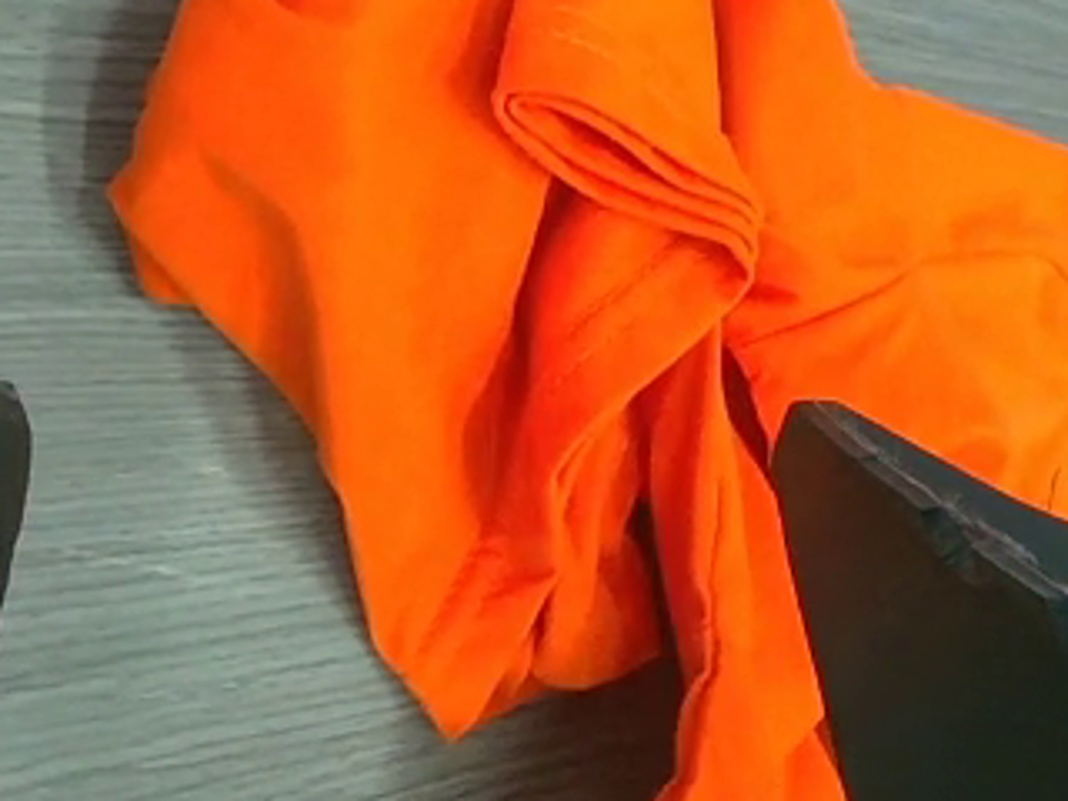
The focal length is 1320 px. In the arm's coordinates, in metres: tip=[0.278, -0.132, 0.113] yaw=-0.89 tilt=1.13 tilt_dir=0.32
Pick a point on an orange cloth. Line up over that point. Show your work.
Orange cloth: pixel (522, 158)
Going straight down, the gripper lands at: (68, 422)
Offset right in the picture ≈ 0.067 m
Offset up in the picture ≈ 0.048 m
Picture right, in the arm's axes = (cos(yaw), sin(yaw)) = (cos(-0.89), sin(-0.89)) = (0.629, -0.777)
Picture up, in the arm's axes = (-sin(yaw), cos(yaw)) = (0.777, 0.629)
Move = offset right × picture right + offset up × picture up = 0.067 × (0.629, -0.777) + 0.048 × (0.777, 0.629) = (0.079, -0.022) m
Target = tip + move = (0.278, -0.132) + (0.079, -0.022) = (0.357, -0.154) m
Length of the move = √(0.079² + (-0.022)²) = 0.082 m
Lined up already (within 0.02 m)? 0.082 ≥ 0.02, so no
